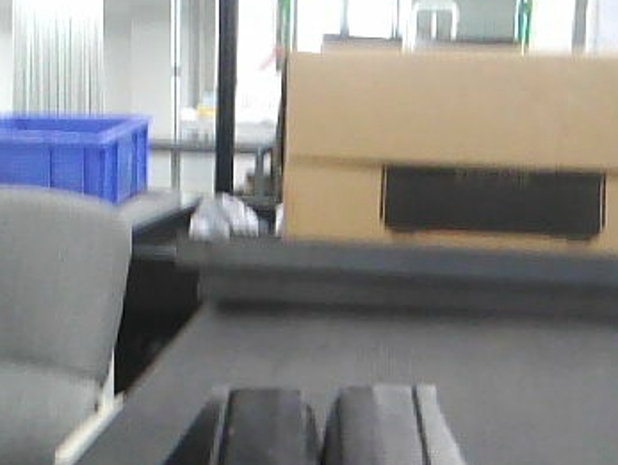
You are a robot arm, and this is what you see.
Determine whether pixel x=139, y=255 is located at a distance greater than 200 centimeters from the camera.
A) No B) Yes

A

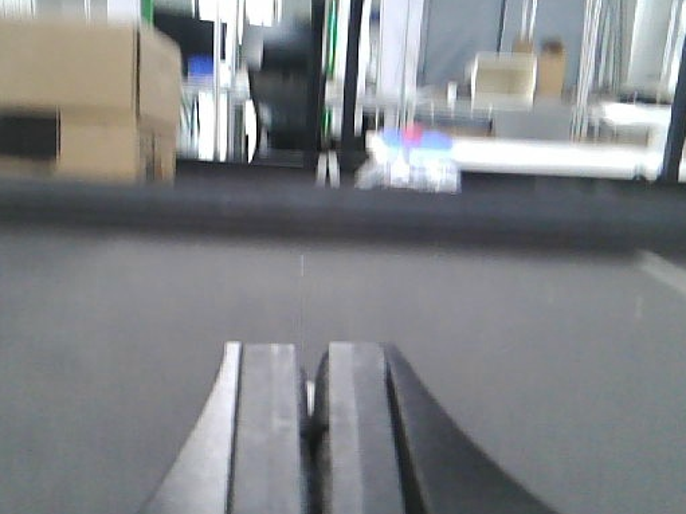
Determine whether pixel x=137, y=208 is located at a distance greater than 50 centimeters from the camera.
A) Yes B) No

A

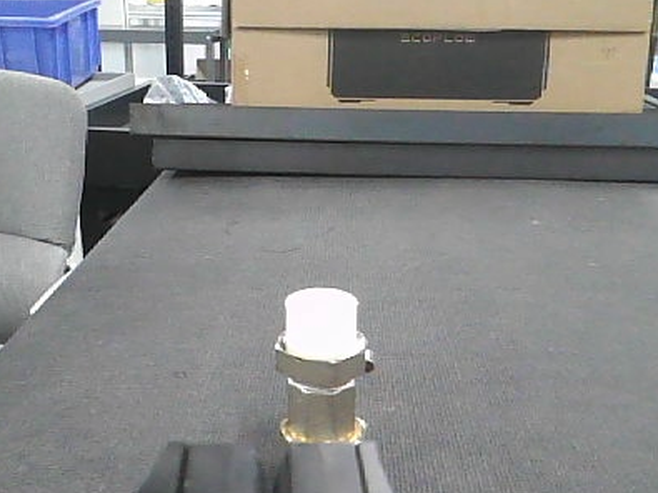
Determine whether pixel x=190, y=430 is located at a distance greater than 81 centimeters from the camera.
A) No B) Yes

A

